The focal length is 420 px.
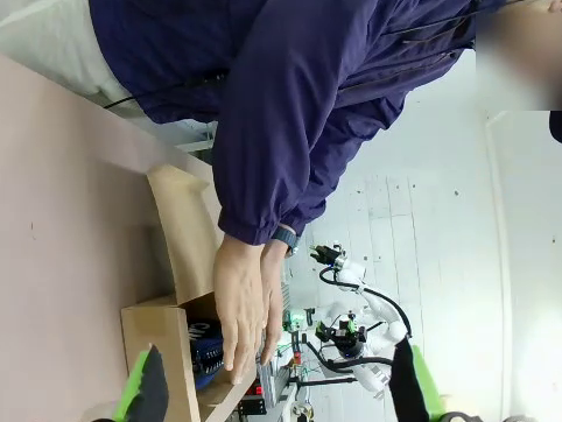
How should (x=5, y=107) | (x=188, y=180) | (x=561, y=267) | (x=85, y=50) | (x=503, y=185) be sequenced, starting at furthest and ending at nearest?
(x=503, y=185) → (x=561, y=267) → (x=188, y=180) → (x=85, y=50) → (x=5, y=107)

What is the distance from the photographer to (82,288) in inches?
17.77

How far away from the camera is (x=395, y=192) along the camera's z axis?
348.4 centimetres

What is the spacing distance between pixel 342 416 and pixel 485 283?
68.51 inches

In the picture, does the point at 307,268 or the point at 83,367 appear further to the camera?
the point at 307,268

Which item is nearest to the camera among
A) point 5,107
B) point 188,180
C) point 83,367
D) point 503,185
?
point 5,107

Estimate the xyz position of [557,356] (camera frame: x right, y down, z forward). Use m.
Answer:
(1.962, 0.983, 2.398)

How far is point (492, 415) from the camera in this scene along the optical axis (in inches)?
129.11

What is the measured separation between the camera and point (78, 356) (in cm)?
42.1

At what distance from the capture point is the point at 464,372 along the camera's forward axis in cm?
333.9

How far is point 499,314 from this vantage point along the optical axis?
3.32 meters

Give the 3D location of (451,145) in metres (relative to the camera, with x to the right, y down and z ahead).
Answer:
(1.474, -0.572, 3.423)

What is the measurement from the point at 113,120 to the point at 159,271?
25.2cm

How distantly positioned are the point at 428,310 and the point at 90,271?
3.39 m

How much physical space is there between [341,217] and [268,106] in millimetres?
3187

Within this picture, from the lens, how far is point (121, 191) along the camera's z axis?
57.7cm

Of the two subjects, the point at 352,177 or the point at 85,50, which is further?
the point at 352,177

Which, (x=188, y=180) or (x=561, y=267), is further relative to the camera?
(x=561, y=267)

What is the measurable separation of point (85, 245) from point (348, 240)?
3.18m

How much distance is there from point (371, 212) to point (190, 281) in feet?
10.11

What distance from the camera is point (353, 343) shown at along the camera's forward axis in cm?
120.8

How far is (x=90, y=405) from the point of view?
423 millimetres

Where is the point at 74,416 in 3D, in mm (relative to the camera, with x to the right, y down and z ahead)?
(-226, 227, 388)
